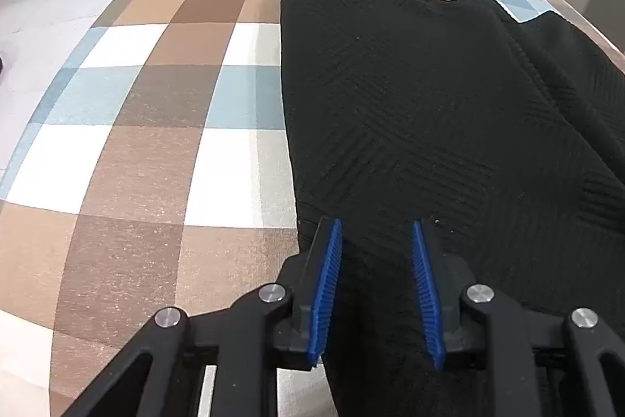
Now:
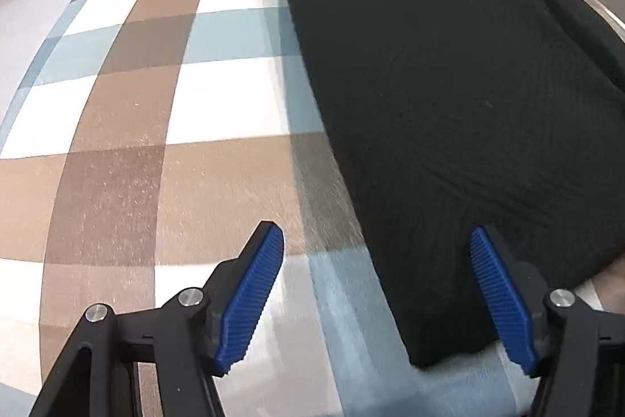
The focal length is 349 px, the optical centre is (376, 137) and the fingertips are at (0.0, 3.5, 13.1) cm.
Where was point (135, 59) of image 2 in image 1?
[154, 112]
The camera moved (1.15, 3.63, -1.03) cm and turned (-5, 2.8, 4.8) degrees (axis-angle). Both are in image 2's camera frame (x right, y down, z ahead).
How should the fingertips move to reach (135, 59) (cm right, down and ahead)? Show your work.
Match in image 1: (154, 112)
Lens distortion: too large to triangulate
Estimated depth ≈ 20.9 cm
Right of the camera ≈ -17.9 cm
Down from the camera ≈ -5.8 cm
From the fingertips = (right, down, depth) - fingertips = (-17.9, -5.8, 20.9) - (0.0, 3.5, 13.1) = (-17.9, -9.3, 7.8) cm
Between the fingers? no
